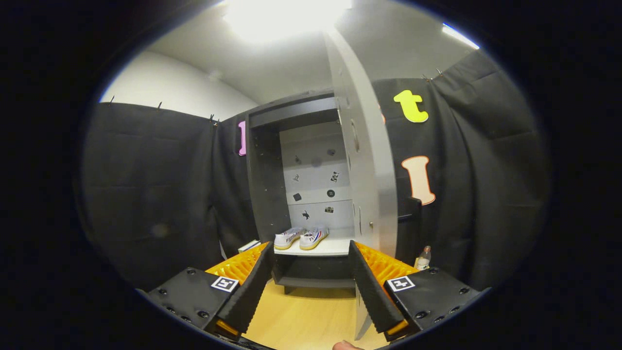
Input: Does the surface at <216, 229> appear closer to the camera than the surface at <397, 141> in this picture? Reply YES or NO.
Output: NO
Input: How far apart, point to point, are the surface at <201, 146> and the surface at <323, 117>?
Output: 1.012 m
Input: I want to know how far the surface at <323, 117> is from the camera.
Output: 0.616 m
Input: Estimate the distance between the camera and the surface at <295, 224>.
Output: 0.779 m
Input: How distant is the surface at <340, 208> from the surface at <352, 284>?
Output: 0.402 m
